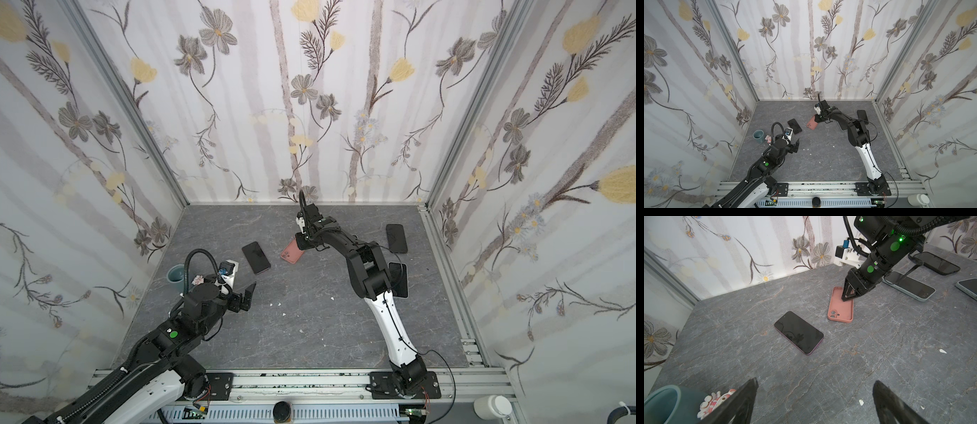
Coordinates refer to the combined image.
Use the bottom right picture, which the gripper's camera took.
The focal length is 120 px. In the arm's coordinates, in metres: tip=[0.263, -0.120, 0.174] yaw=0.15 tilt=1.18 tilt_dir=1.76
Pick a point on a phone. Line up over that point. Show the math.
Phone: at (798, 333)
Spot straight below the gripper: (821, 408)
Error right in the picture ≈ -0.056 m
Error up in the picture ≈ 0.160 m
Picture right, in the arm's axes = (cos(yaw), sin(yaw)) = (cos(0.15), sin(0.15)) = (0.989, 0.149)
Picture up, in the arm's axes = (-sin(yaw), cos(yaw)) = (-0.149, 0.989)
Move = error right * picture right + error up * picture up = -0.056 * (0.989, 0.149) + 0.160 * (-0.149, 0.989) = (-0.079, 0.150) m
Target = tip + move = (0.263, -0.120) + (-0.079, 0.150) = (0.184, 0.030) m
Distance to move = sqrt((-0.079)^2 + 0.150^2) = 0.170 m
Lined up already (within 0.02 m)? 0.170 >= 0.02, so no
